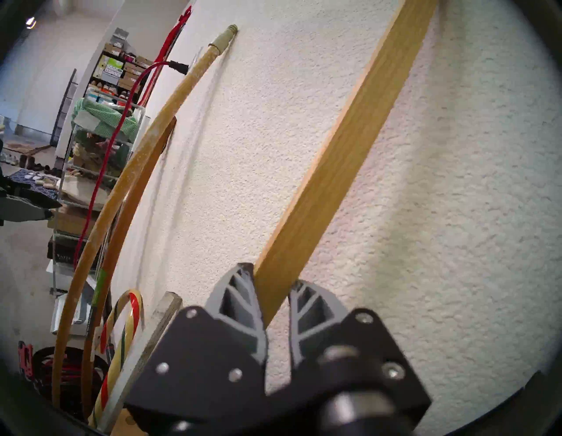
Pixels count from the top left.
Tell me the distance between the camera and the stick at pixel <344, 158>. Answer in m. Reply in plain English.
0.103 metres or so.

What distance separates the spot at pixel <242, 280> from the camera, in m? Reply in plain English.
It's 0.102 metres away.

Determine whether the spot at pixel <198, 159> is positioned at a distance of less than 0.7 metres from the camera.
yep

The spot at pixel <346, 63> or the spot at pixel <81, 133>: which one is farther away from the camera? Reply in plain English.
The spot at pixel <81, 133> is more distant.

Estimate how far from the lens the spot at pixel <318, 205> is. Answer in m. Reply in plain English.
That's 0.105 metres.

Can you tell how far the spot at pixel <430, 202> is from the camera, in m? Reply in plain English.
Its depth is about 0.104 metres.

